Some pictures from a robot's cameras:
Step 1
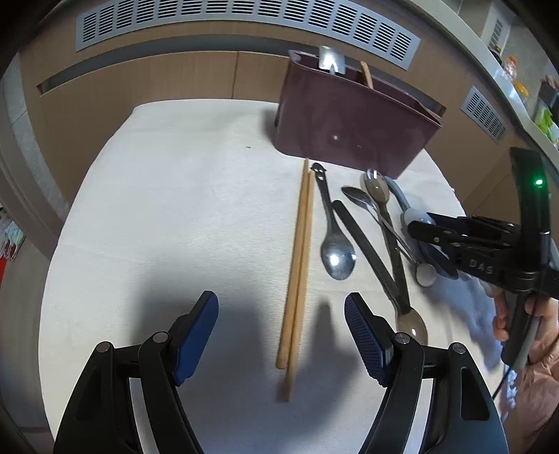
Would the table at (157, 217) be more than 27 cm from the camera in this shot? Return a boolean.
False

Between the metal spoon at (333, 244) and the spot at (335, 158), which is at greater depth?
The spot at (335, 158).

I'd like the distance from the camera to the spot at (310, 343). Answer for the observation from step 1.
About 12.7 cm.

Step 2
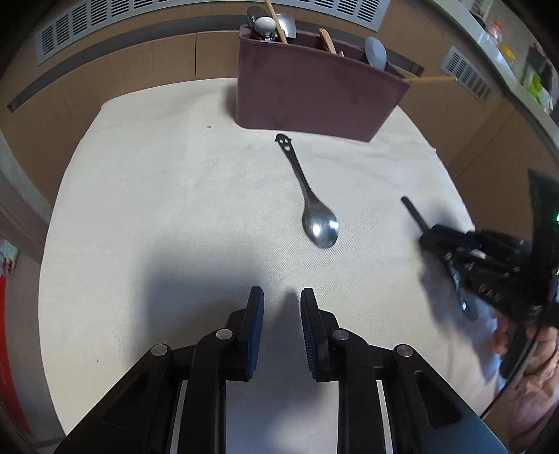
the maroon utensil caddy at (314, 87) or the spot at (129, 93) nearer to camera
The maroon utensil caddy at (314, 87).

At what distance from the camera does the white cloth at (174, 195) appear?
About 16.5 cm.

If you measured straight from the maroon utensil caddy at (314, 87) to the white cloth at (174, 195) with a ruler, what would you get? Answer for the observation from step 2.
About 16.6 cm.

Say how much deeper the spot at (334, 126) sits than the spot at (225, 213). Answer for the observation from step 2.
About 5.9 cm.

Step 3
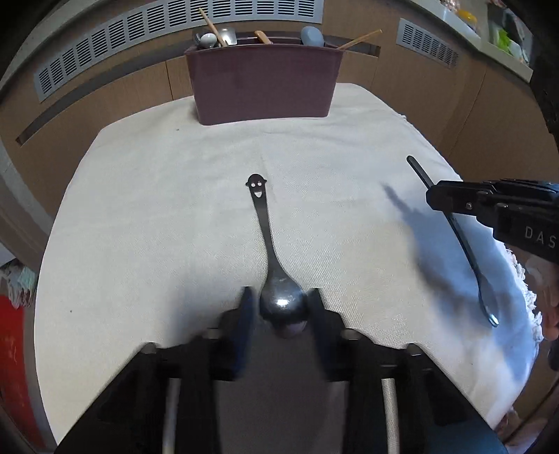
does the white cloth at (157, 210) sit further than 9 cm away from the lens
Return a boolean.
True

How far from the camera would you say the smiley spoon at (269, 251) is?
About 14.3 cm.

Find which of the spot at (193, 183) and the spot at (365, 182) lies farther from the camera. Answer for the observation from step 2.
The spot at (365, 182).

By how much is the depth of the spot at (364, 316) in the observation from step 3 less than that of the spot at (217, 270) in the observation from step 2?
2.5 cm.

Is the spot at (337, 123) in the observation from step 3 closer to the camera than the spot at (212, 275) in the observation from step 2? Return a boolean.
False

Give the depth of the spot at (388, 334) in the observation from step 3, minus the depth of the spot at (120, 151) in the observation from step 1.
-7.5 cm.

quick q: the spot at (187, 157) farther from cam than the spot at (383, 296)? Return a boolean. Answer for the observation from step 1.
True

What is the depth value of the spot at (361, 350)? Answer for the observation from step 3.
About 6.9 cm.

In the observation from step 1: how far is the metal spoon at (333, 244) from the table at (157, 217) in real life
About 14.6 cm.

